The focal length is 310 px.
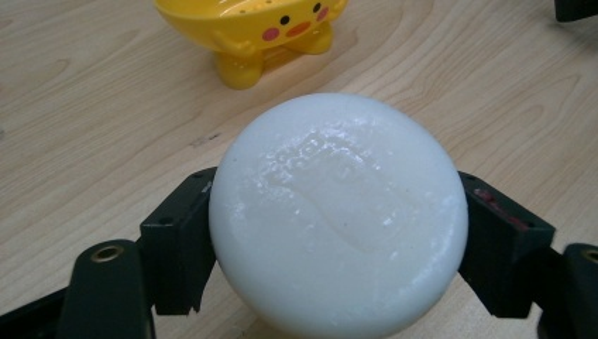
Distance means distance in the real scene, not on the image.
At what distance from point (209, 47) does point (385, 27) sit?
0.141 metres

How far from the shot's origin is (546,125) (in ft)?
0.652

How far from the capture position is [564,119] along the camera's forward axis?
0.660ft

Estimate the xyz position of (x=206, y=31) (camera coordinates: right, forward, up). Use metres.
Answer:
(-0.049, 0.160, 0.072)

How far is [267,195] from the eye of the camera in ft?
0.218

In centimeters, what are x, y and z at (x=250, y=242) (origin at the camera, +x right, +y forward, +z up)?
(-1.0, 6.4, -1.5)

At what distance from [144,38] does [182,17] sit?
0.288 feet

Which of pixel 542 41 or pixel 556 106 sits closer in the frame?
pixel 556 106

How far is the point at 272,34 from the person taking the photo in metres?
0.172

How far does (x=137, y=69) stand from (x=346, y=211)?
20.1 centimetres

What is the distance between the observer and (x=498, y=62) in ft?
0.735

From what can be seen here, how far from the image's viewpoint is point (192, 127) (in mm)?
186

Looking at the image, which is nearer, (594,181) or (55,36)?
(594,181)

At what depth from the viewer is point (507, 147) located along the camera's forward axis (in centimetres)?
18.9

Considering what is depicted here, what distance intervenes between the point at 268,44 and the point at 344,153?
0.134 metres

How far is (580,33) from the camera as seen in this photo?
0.244 metres

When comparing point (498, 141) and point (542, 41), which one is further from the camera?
point (542, 41)

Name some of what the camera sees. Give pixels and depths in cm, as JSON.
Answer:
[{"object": "dish", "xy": [247, 33], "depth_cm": 16.5}, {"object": "round white soap bar", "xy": [339, 212], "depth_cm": 6.4}]
